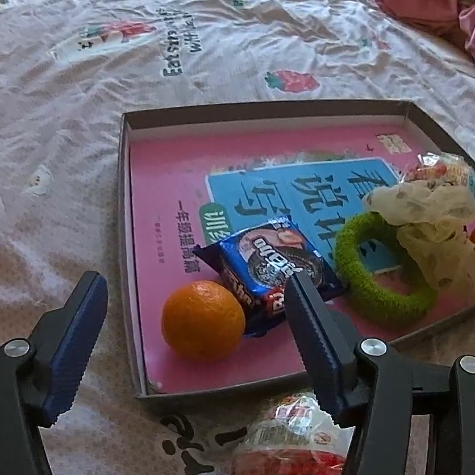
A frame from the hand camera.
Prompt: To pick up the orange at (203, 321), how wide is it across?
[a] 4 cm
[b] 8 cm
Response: a

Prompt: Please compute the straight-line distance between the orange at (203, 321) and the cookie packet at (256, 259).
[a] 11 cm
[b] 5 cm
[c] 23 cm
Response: b

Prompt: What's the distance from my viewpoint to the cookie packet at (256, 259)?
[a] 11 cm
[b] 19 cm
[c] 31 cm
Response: b

